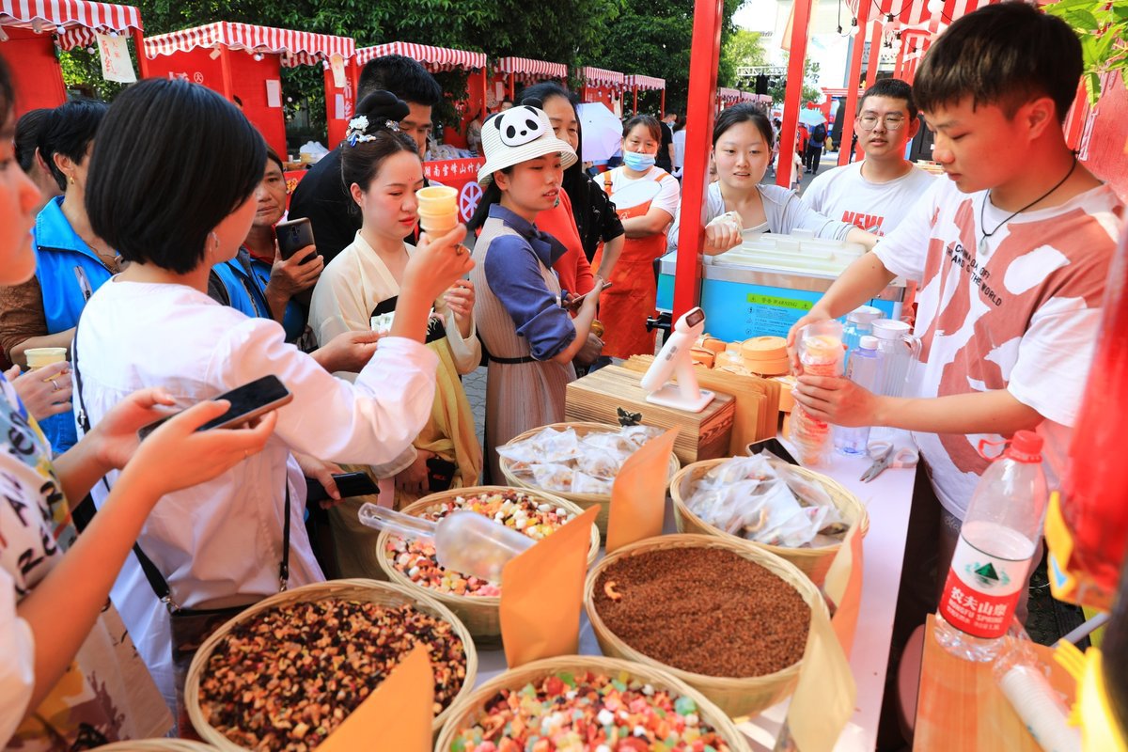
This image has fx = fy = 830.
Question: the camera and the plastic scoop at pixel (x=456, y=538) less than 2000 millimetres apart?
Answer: Yes.

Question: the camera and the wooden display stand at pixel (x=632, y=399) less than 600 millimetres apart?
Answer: No.

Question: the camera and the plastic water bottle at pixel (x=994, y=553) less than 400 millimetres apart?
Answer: No.

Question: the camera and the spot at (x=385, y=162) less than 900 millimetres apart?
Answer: No.

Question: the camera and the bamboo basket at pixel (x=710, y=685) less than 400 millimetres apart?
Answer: No.

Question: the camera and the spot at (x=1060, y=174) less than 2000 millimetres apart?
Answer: Yes.

